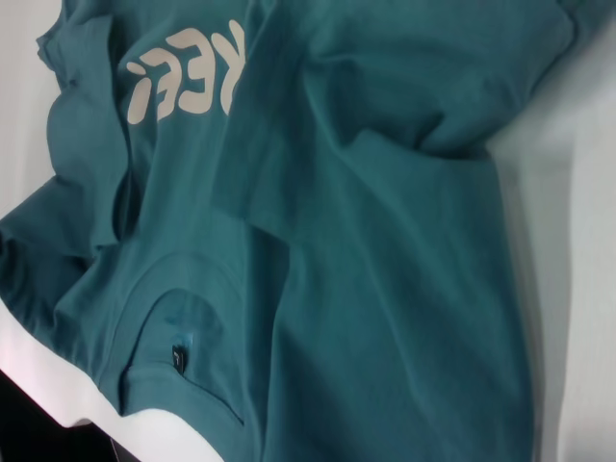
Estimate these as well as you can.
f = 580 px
- Looking at this photo, would you say point column 301, row 276 is nearer to the camera than point column 501, row 163?
- no
- What's the depth to point column 414, row 204 in centimeters?
- Estimated at 21.2 cm.
- Given 30 cm, is point column 393, row 74 nearer the camera than that?
- yes
- I want to know how far point column 341, row 144 is from the camera. (in centimeters)
- The camera is 23.7 cm from point column 341, row 144.
- Give me the range from the camera to point column 592, row 265. (in centimeters)
- I'd say 18.6 cm.
- Compute the depth of point column 218, row 25 in camera coordinates. (in centimeters)
- Point column 218, row 25 sits about 32.9 cm away.
- What is the direct line distance between point column 501, row 163 and point column 393, row 74 in centimeters?
- Around 5.4 cm.
